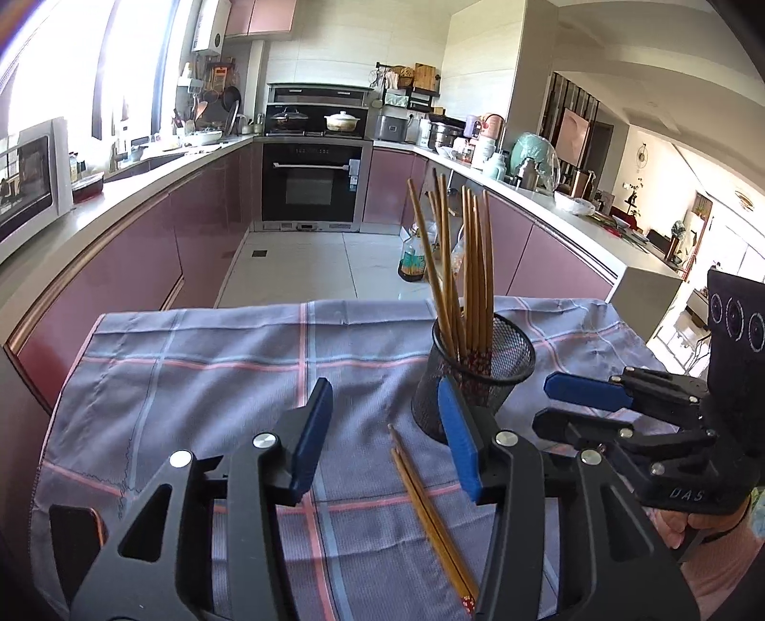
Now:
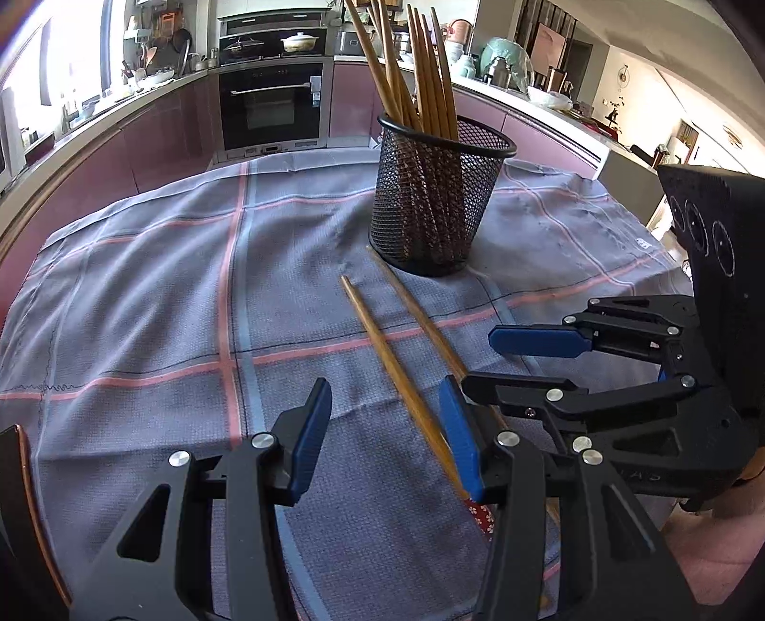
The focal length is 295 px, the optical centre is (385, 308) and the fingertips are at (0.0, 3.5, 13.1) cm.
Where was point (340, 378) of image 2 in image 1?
[389, 523]
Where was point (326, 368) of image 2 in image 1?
[379, 516]
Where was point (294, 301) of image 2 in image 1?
[355, 464]
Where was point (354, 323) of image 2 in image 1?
[399, 485]
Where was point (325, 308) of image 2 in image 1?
[378, 472]
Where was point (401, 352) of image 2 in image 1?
[430, 505]
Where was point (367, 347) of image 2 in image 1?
[408, 502]
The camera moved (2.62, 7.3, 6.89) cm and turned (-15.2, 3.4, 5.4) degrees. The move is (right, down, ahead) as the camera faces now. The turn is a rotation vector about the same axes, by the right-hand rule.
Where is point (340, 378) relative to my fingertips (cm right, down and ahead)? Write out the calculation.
Match in image 1: (389, 523)
Lens distortion: too large to triangulate
Depth by eye: about 14.3 cm
Right of the camera = (x - centre x) * depth / focal length = (340 - 385) * 14.3 / 295 = -2.2 cm
Down from the camera = (y - centre y) * depth / focal length = (378 - 308) * 14.3 / 295 = 3.4 cm
Offset = (right, down, depth) - fingertips = (-2.2, 3.4, 14.3) - (0.0, 3.5, 13.1) = (-2.2, -0.1, 1.2) cm
If I closed now, would that point be between the fingertips? maybe
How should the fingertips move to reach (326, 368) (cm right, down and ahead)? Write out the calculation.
Match in image 1: (379, 516)
Lens distortion: too large to triangulate
Depth by eye: about 14.6 cm
Right of the camera = (x - centre x) * depth / focal length = (326 - 385) * 14.6 / 295 = -2.9 cm
Down from the camera = (y - centre y) * depth / focal length = (368 - 308) * 14.6 / 295 = 3.0 cm
Offset = (right, down, depth) - fingertips = (-2.9, 3.0, 14.6) - (0.0, 3.5, 13.1) = (-2.9, -0.5, 1.5) cm
If I closed now, would that point be between the fingertips? no
